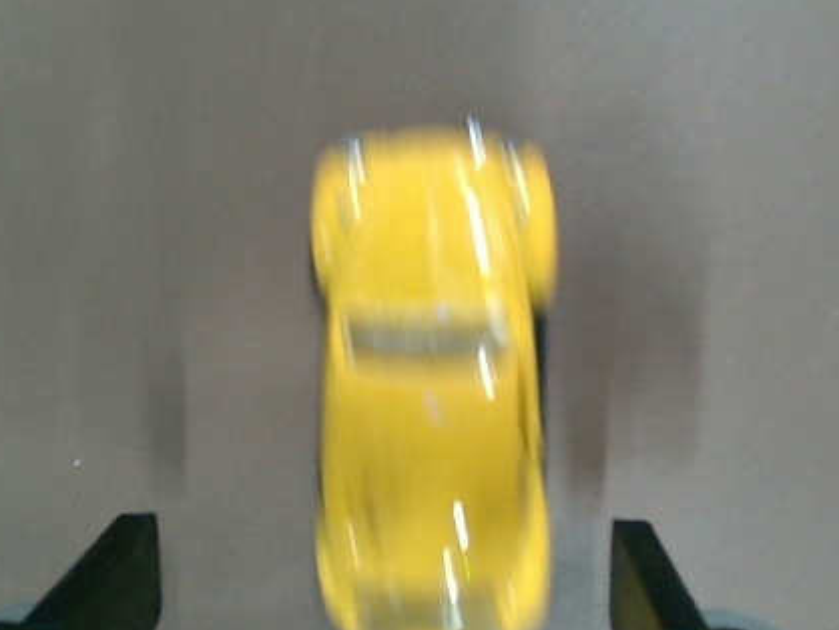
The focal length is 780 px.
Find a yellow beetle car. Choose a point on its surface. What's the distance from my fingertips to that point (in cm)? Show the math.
Where the fingertips would meet: pixel (391, 536), depth ≈ 16.4 cm
Yellow beetle car: pixel (434, 235), depth ≈ 13.7 cm
Ahead = object depth - fingertip depth = 13.7 - 16.4 = -2.7 cm
Right of the fingertips ≈ 0.9 cm
Down from the fingertips ≈ -6.3 cm
Distance = √(ahead² + right² + down²) = √((-2.7)² + 0.9² + (-6.3)²) = 6.9 cm
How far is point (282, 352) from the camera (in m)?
0.169
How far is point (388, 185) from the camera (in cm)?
14.0
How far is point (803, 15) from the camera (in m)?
0.160
